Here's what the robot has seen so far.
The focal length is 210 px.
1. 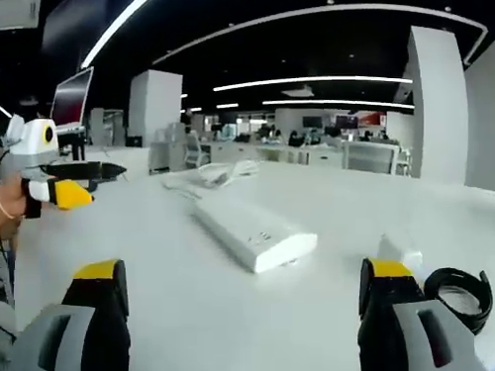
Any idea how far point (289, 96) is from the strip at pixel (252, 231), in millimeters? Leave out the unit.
5598

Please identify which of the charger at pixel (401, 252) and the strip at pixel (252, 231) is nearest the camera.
charger

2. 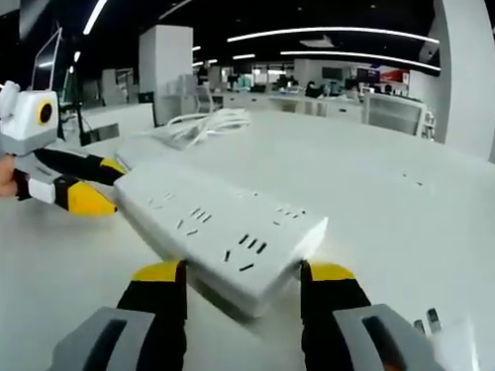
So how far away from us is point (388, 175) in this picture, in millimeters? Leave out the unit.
272

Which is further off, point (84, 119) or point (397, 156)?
point (84, 119)

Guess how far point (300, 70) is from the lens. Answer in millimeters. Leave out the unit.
4680

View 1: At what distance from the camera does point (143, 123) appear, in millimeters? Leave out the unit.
4178

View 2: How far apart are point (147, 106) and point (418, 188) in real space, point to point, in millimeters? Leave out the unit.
2153

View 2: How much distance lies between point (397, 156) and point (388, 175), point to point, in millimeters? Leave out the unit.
140

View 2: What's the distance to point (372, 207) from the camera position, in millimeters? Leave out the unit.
198

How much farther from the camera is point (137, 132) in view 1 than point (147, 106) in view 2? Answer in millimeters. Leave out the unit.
2492

